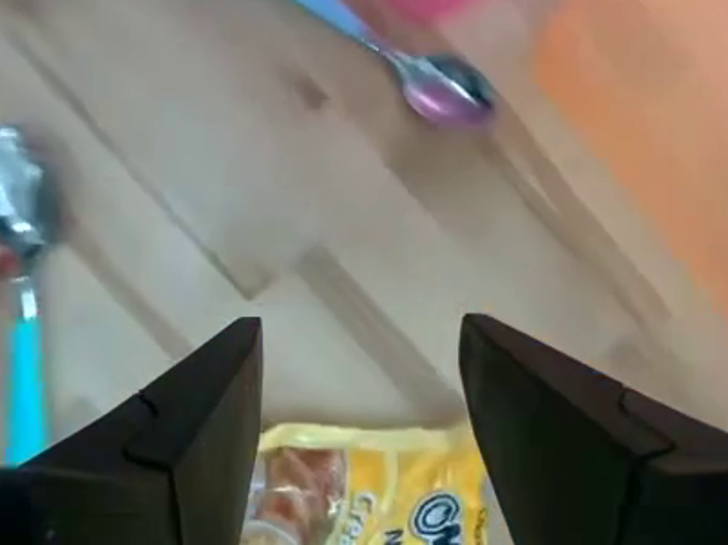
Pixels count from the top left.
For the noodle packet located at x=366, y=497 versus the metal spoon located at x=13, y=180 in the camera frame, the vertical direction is down.
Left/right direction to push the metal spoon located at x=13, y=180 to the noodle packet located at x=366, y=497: right.
